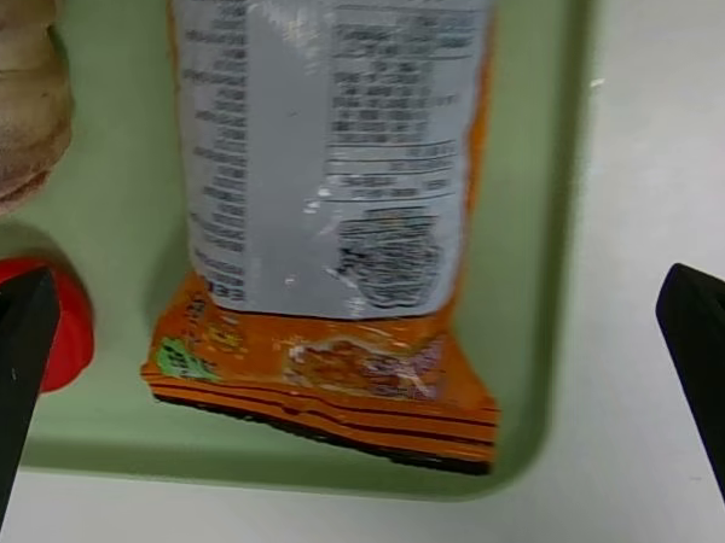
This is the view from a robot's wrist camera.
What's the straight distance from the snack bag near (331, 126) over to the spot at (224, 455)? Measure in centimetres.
The snack bag near (331, 126) and the spot at (224, 455) sit about 14.6 cm from each other.
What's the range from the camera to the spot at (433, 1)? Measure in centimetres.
The range from the camera to the spot at (433, 1) is 17.7 cm.
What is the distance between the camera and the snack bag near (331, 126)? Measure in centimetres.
The distance between the lens and the snack bag near (331, 126) is 18.5 cm.
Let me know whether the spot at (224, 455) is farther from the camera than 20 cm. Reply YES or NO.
YES
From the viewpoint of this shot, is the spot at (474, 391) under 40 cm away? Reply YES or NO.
YES
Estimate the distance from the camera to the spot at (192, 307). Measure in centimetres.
The camera sees the spot at (192, 307) at a depth of 22.8 cm.
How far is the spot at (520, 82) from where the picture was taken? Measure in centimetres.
The camera is separated from the spot at (520, 82) by 23.0 cm.
